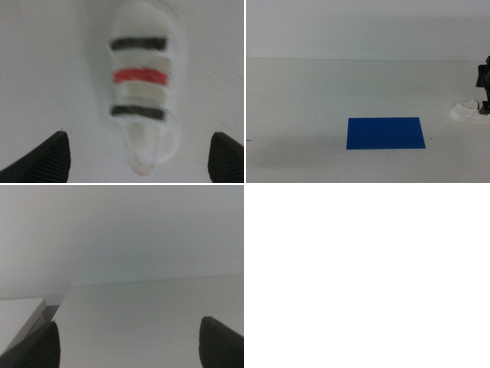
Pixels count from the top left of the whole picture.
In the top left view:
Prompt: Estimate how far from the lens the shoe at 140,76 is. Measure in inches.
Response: 6.0 in, roughly.

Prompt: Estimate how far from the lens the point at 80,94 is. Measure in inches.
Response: 8.6 in, roughly.

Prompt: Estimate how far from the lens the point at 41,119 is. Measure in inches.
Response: 9.7 in, roughly.

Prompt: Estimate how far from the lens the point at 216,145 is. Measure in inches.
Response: 4.3 in, roughly.

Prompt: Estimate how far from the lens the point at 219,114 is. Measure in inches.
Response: 7.0 in, roughly.

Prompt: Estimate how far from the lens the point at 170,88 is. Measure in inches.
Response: 6.9 in, roughly.

